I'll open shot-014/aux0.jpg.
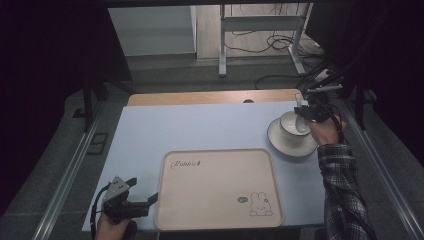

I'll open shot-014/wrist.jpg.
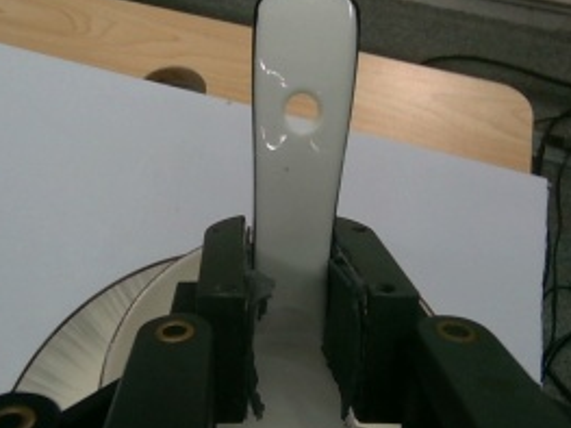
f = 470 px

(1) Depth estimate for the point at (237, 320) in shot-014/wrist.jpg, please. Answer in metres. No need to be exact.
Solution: Roughly 0.07 m.
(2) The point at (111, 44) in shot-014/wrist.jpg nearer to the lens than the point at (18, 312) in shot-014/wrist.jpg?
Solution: nope
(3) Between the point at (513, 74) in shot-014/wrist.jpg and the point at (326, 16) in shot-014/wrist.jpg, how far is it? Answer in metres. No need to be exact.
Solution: It comes to 1.42 m.
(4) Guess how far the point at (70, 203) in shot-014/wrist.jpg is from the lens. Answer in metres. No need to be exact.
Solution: I'd estimate 0.26 m.
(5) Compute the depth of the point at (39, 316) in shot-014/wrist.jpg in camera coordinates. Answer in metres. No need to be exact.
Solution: Looks like 0.22 m.
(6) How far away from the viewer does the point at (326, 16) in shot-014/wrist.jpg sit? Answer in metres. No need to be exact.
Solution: I'd say 0.08 m.
